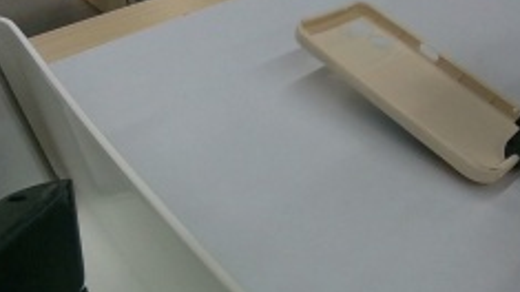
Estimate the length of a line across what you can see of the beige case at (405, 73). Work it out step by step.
Physical size ≈ 16.3 cm
Endpoints: (331, 14), (514, 160)
Apparent size = sqrt((514 - 331)^2 + (160 - 14)^2) = 234 px
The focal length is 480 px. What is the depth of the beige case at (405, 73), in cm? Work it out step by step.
Depth = focal length * physical size / apparent size = 480 * 16.3 / 234 = 33.4 cm
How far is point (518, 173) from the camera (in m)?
0.29
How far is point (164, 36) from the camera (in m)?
0.42
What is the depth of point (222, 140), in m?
0.31
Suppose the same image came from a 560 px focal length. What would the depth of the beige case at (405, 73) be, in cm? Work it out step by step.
Depth = focal length * physical size / apparent size = 560 * 16.3 / 234 = 39.0 cm
